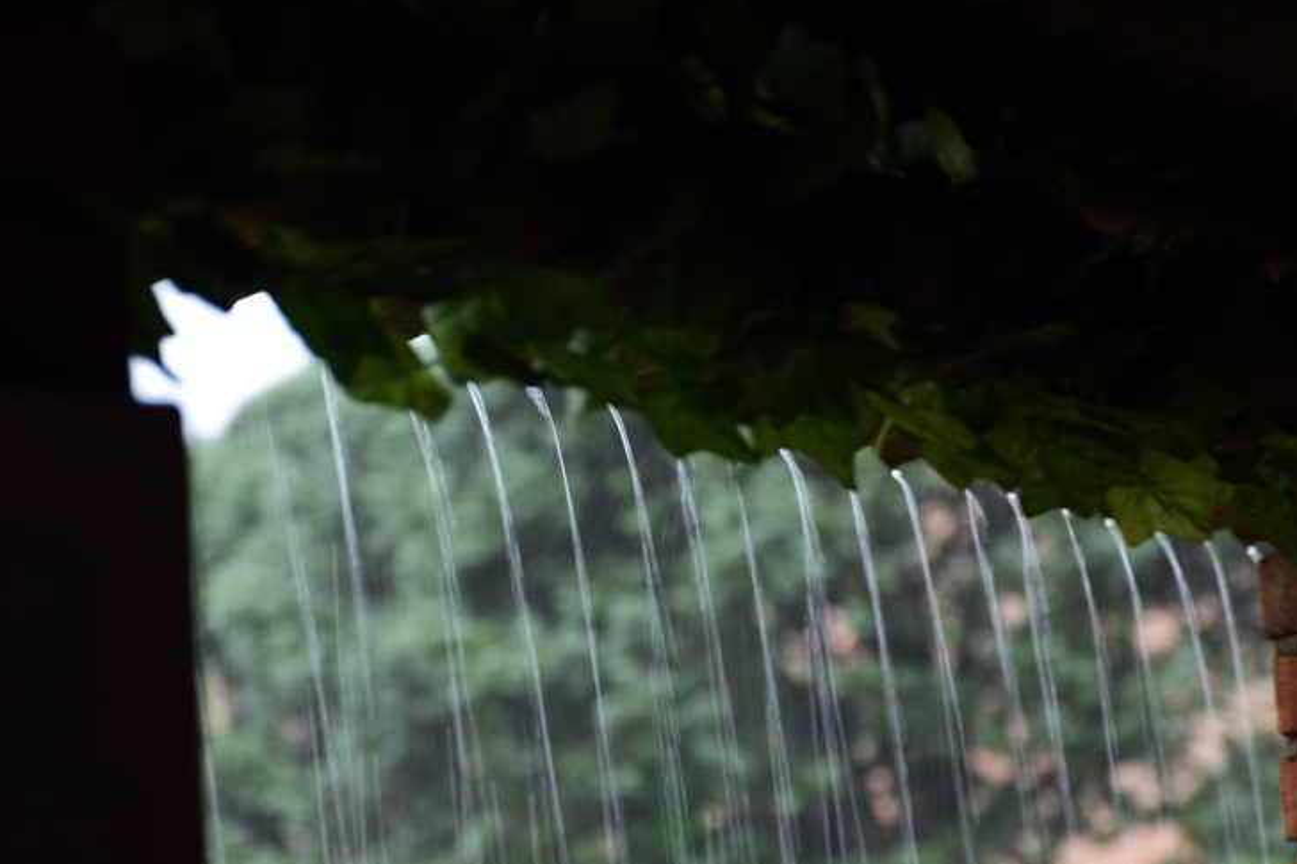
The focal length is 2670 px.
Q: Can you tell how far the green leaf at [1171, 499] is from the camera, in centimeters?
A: 256.5 cm
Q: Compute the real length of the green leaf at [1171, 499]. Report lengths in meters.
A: 0.121 m
